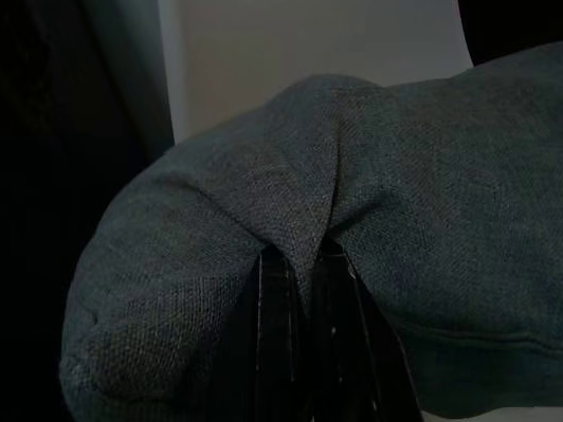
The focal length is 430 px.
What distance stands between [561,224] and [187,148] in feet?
0.361

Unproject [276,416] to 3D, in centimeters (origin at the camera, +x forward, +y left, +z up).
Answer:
(6.7, 0.1, -3.2)

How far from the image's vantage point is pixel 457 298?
0.336 ft

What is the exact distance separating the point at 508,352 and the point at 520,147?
0.199 ft

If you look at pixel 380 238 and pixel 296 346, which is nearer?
pixel 296 346

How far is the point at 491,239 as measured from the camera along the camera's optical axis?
111 mm

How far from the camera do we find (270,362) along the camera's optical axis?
0.072 metres

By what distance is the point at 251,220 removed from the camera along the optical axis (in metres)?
0.104

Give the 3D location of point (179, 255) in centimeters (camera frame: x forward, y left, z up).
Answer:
(10.3, 2.5, -1.1)

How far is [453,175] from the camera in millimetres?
117

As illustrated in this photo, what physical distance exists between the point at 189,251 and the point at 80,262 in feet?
0.121

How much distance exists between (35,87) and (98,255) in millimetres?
360

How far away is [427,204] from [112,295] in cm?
7.8

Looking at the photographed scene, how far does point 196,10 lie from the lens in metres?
0.377

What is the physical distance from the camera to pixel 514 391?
11.2cm

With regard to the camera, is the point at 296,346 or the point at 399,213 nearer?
the point at 296,346

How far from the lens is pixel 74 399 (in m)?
0.080

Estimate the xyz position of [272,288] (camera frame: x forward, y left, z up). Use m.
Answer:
(0.088, 0.002, -0.016)

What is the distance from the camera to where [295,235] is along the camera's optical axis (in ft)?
0.326
